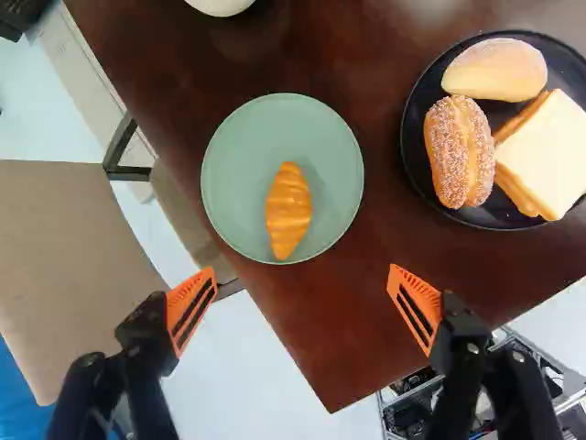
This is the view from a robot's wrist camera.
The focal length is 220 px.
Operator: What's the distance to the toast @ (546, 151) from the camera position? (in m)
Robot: 0.246 m.
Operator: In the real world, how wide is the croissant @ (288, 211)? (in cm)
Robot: 6.7 cm.
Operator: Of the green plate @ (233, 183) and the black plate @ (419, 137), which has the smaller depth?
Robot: The black plate.
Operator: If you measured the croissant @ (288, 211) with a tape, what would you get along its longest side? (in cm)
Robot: 14.0 cm.
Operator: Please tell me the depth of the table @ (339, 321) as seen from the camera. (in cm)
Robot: 34.5 cm.
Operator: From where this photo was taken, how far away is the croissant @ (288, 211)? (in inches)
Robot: 12.0 in.
